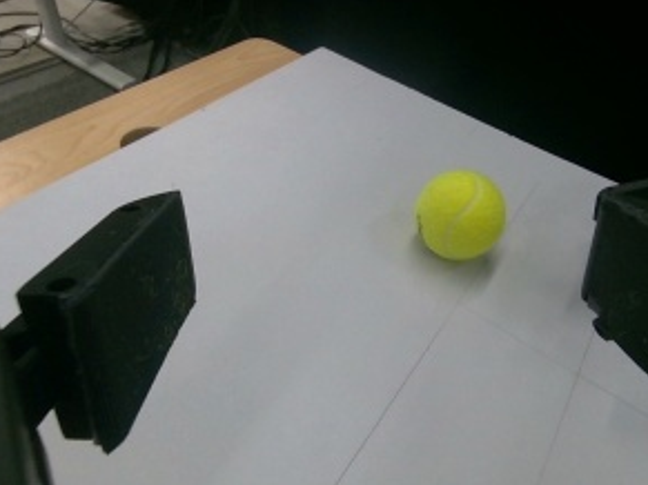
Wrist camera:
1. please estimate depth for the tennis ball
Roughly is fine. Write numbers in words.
thirteen inches
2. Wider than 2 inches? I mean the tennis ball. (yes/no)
yes
